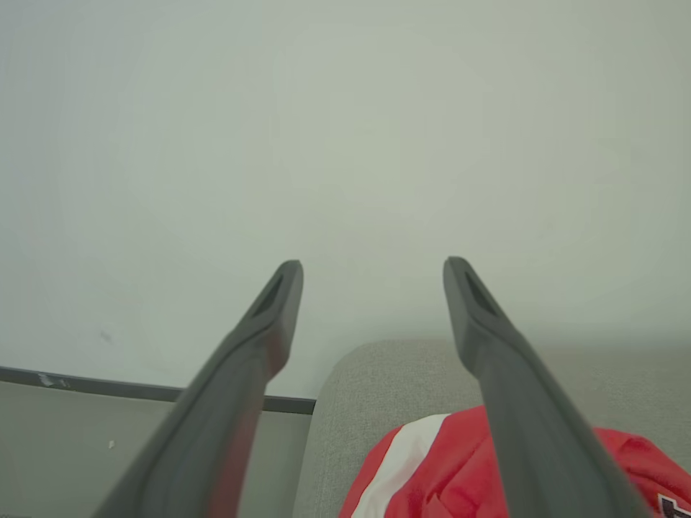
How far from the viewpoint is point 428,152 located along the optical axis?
42.3 centimetres

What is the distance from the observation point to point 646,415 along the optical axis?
33.1 centimetres

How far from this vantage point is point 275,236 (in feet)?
1.700

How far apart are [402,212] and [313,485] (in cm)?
32.4

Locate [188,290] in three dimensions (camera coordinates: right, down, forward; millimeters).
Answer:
(-259, 52, 599)

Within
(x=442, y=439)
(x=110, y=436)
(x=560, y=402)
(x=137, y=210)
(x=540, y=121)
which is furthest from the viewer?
(x=110, y=436)

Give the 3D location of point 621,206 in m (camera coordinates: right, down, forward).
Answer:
(0.339, -0.065, 0.416)

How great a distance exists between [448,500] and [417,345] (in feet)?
0.797

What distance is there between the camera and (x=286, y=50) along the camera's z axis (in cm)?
38.4

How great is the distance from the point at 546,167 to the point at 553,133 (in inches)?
1.58

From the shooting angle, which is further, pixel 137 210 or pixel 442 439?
pixel 137 210

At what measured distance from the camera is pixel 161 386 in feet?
2.491

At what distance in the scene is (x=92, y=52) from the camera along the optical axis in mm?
411

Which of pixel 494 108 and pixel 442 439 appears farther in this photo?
pixel 494 108

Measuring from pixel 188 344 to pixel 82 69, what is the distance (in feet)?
1.520

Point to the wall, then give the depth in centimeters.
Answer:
(354, 108), 40.8 centimeters

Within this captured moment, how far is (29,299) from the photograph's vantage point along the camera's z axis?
2.213 ft

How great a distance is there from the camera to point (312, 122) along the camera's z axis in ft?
1.394
